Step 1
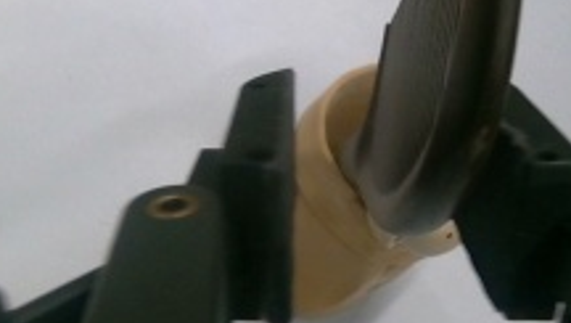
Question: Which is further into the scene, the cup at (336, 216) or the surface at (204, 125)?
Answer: the surface at (204, 125)

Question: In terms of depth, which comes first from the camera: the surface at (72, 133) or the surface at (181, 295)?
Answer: the surface at (181, 295)

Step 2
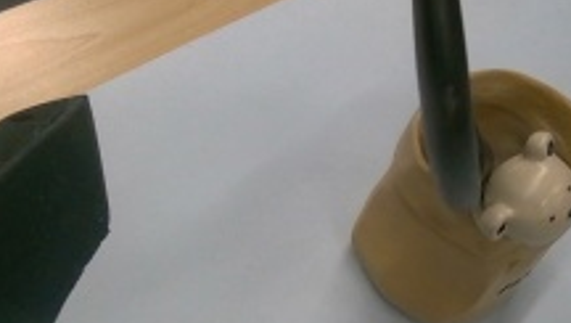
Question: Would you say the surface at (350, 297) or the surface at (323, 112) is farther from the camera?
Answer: the surface at (323, 112)

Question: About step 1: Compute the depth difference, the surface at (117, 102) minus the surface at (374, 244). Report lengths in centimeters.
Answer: 6.9 centimetres

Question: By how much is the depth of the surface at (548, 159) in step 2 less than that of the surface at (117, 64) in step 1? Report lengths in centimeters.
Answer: 9.7 centimetres

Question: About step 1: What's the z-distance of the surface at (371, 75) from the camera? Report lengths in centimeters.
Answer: 20.5 centimetres

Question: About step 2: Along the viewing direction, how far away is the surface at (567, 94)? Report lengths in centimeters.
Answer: 33.1 centimetres

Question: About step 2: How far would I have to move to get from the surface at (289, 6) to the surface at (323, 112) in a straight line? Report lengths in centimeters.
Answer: 8.4 centimetres

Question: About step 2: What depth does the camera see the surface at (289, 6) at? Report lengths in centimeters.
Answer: 34.9 centimetres

